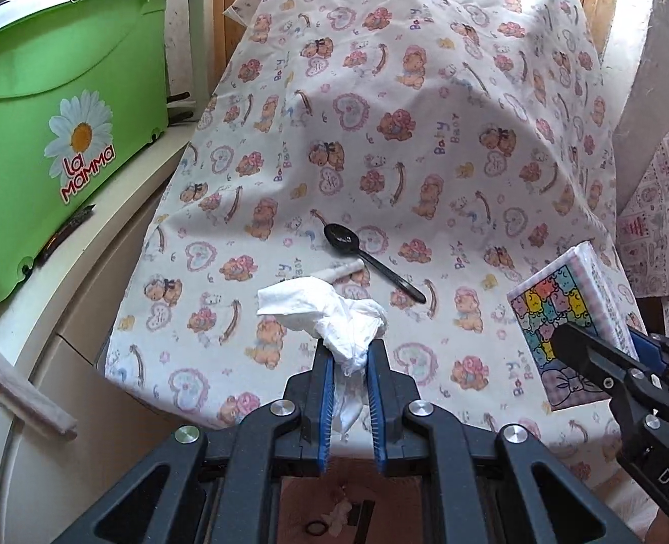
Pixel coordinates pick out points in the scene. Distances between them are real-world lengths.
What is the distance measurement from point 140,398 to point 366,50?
1.199 ft

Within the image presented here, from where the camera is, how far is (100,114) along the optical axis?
258 mm

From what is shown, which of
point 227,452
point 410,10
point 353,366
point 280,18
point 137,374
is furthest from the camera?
point 280,18

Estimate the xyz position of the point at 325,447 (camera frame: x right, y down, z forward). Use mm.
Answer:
(-3, 43, 67)

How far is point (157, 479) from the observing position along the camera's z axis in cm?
5.0

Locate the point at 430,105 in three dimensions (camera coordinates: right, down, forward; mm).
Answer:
(84, -147, 236)

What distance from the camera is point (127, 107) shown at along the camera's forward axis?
0.993ft

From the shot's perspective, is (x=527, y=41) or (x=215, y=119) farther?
(x=215, y=119)

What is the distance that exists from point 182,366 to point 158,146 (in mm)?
362

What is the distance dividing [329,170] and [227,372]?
203 millimetres

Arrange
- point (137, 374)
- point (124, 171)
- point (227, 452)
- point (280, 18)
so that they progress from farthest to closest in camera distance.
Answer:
point (124, 171) → point (280, 18) → point (137, 374) → point (227, 452)

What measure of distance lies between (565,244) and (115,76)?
603 millimetres

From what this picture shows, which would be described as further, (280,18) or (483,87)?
(280,18)

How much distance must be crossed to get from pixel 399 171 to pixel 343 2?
21.4 cm

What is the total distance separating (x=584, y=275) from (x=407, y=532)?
51.9cm

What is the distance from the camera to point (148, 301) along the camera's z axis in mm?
236

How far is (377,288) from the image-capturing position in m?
0.265

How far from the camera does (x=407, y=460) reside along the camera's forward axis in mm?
62

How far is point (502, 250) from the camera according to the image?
0.993 ft

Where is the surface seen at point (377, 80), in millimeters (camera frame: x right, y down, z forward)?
(39, -176, 245)

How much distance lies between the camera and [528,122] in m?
0.229

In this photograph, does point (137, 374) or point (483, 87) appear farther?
point (483, 87)

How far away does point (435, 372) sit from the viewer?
0.213m
